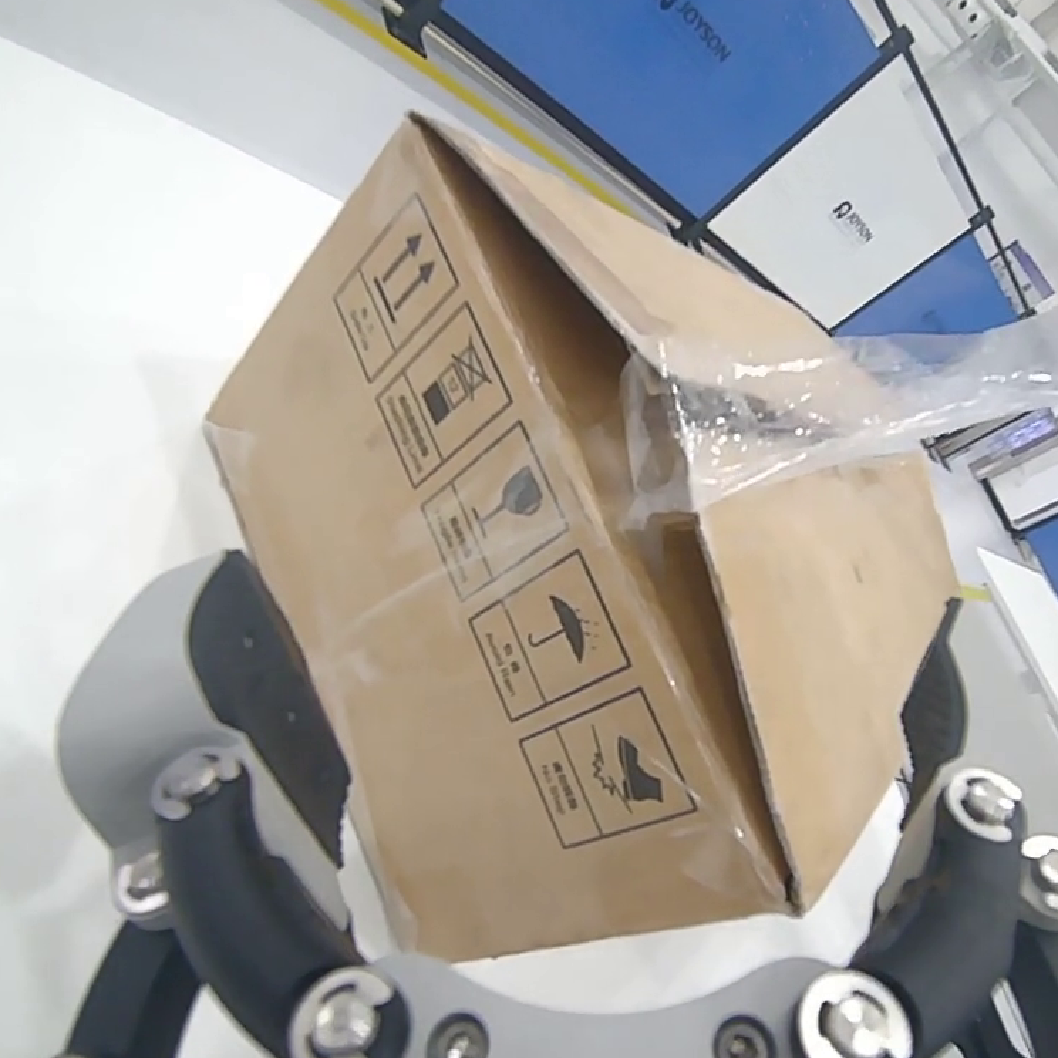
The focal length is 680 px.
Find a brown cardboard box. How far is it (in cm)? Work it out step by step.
Location: (593, 728)
Endpoints: (443, 128), (741, 914)
Size in pixels = √((741 − 443)² + (914 − 128)²) = 841 px
Physical size ≈ 21.9 cm
Distance = focal length × physical size / size in pixels = 680 × 21.9 / 841 = 17.7 cm
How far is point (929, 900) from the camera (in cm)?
7.2
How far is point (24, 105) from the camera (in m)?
0.277
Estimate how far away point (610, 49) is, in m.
2.217
